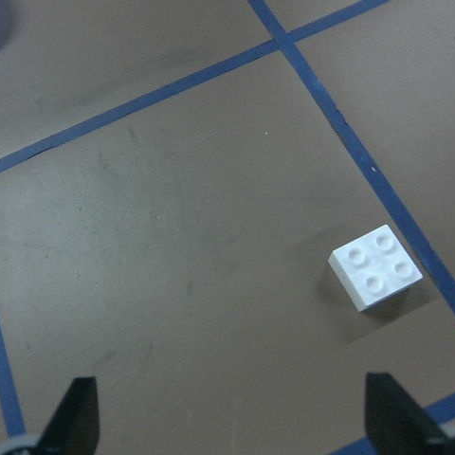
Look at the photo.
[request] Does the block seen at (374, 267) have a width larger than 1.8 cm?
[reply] Yes.
